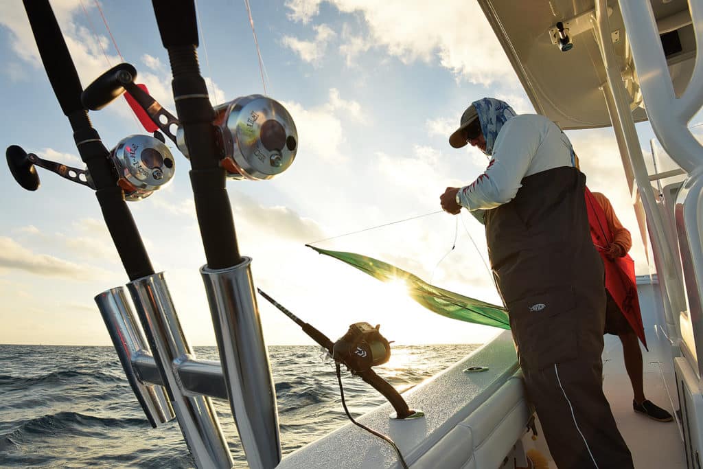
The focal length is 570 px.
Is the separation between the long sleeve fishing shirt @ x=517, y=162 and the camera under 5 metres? yes
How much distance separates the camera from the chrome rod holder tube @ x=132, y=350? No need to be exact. 0.9 metres
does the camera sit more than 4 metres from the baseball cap no
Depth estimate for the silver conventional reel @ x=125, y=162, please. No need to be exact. 0.8 metres
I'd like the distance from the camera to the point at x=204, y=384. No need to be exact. 0.8 metres
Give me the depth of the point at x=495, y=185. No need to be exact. 1.9 metres
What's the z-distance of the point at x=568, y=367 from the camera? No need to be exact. 1.9 metres
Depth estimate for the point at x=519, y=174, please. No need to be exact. 1.9 metres
